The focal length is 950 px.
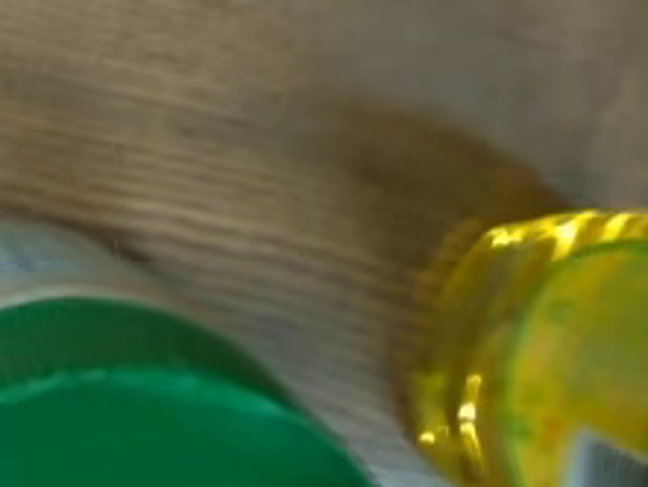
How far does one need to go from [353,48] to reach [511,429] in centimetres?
7.2

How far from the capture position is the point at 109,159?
0.162 metres

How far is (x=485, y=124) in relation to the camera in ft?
0.631

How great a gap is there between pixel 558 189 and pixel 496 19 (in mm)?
36

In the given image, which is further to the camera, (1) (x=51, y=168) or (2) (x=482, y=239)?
(2) (x=482, y=239)

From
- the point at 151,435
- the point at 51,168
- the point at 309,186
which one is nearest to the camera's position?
the point at 151,435

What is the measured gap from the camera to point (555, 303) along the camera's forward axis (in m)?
0.170

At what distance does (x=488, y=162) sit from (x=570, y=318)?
0.040 metres

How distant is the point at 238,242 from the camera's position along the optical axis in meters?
0.175

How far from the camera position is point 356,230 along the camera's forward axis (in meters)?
0.185

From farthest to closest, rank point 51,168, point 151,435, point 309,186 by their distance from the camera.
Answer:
point 309,186, point 51,168, point 151,435

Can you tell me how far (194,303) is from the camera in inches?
6.82

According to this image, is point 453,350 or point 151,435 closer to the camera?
point 151,435

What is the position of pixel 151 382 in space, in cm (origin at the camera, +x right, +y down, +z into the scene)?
(-1.6, 1.3, 8.6)

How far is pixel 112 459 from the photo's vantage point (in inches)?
3.28

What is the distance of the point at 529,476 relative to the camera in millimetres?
166

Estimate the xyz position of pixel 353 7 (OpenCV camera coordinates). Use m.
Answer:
(0.005, -0.043, 0.177)

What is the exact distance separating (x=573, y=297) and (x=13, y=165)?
0.311ft

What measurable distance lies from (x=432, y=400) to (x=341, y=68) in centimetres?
6.6

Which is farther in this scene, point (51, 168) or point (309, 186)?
point (309, 186)

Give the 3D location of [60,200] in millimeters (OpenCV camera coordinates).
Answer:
(-46, -7, 160)

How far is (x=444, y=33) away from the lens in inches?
7.30

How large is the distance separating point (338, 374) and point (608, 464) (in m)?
0.054
